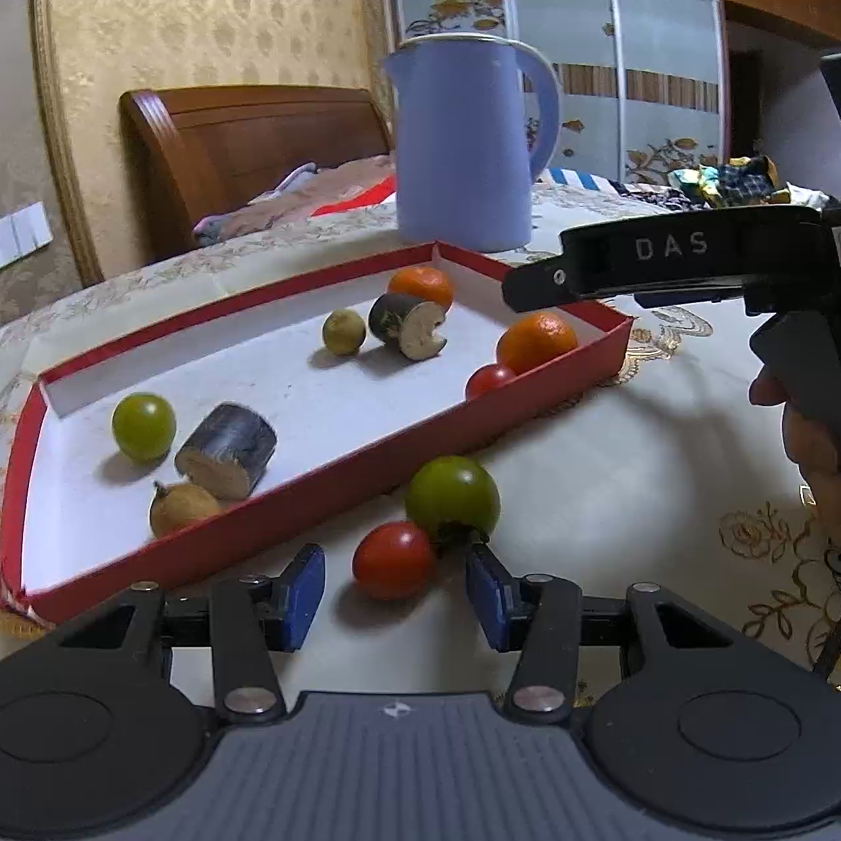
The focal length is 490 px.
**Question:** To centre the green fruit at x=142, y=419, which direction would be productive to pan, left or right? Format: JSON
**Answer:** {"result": "left"}

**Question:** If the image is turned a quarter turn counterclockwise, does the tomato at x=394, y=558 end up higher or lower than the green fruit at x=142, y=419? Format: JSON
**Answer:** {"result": "higher"}

